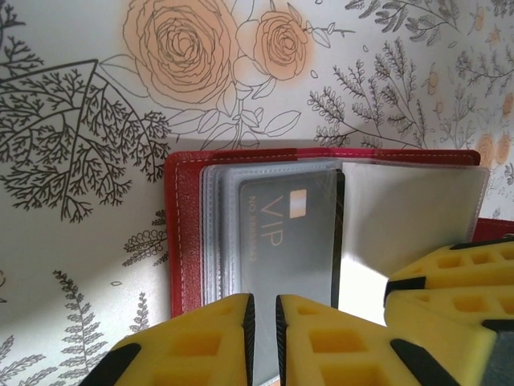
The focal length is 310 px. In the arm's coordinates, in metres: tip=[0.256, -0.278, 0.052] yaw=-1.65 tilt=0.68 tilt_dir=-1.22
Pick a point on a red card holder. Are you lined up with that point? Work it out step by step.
Red card holder: pixel (183, 240)
Where the gripper would land if lowered straight down: (226, 280)
Gap right in the picture ≈ -0.011 m
Gap up in the picture ≈ 0.015 m
Picture right, in the arm's axes = (cos(yaw), sin(yaw)) = (cos(-1.65), sin(-1.65)) = (-0.079, -0.997)
Picture up, in the arm's axes = (-sin(yaw), cos(yaw)) = (0.997, -0.079)
Move = gap right × picture right + gap up × picture up = -0.011 × (-0.079, -0.997) + 0.015 × (0.997, -0.079) = (0.016, 0.010) m
New position = tip + move = (0.256, -0.278) + (0.016, 0.010) = (0.272, -0.268) m
Distance to move = √(0.016² + 0.010²) = 0.019 m
Lined up (within 0.02 m)? 0.019 < 0.02, so yes
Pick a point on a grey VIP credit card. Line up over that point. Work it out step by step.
Grey VIP credit card: pixel (285, 249)
Where the gripper would land if lowered straight down: (226, 280)
Gap right in the picture ≈ 0.028 m
Gap up in the picture ≈ 0.006 m
Picture right, in the arm's axes = (cos(yaw), sin(yaw)) = (cos(-1.65), sin(-1.65)) = (-0.079, -0.997)
Picture up, in the arm's axes = (-sin(yaw), cos(yaw)) = (0.997, -0.079)
Move = gap right × picture right + gap up × picture up = 0.028 × (-0.079, -0.997) + 0.006 × (0.997, -0.079) = (0.004, -0.028) m
New position = tip + move = (0.256, -0.278) + (0.004, -0.028) = (0.260, -0.306) m
Distance to move = √(0.004² + (-0.028)²) = 0.028 m
Lined up before the move (within 0.02 m)? 0.028 ≥ 0.02, so no
